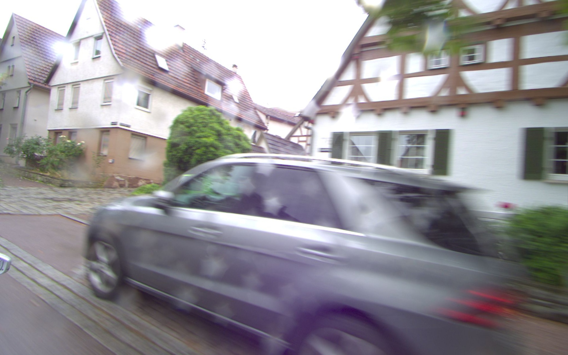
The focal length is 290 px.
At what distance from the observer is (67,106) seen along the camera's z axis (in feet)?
56.9

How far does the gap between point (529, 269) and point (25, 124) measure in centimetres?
2695

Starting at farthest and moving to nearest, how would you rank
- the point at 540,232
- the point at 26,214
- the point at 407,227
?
1. the point at 26,214
2. the point at 540,232
3. the point at 407,227

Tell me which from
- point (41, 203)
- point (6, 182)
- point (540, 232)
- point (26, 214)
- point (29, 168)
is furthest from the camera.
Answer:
point (29, 168)

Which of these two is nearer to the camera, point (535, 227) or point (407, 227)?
point (407, 227)

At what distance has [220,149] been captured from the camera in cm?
1173

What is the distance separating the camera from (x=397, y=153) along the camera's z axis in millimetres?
9231

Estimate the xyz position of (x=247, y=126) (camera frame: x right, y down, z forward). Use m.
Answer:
(-3.02, -4.50, 23.15)

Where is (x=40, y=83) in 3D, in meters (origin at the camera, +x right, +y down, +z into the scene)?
(-16.86, -6.73, 20.08)

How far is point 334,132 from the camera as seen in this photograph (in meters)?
10.1

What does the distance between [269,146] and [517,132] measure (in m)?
11.3

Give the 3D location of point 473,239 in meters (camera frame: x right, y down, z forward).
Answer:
(1.13, 0.31, 1.76)

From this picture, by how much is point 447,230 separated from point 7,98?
29752 millimetres

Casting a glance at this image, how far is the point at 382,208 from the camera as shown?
2.02m

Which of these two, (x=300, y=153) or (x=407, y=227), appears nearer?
(x=407, y=227)

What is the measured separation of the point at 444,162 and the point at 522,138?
189cm

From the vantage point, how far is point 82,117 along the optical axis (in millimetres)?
16507

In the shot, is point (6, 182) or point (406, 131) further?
point (6, 182)

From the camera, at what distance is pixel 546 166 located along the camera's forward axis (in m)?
7.32

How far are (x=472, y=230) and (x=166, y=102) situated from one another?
18.0m

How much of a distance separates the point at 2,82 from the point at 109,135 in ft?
46.6

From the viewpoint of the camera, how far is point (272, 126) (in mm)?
26191

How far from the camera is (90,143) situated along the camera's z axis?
16119 mm
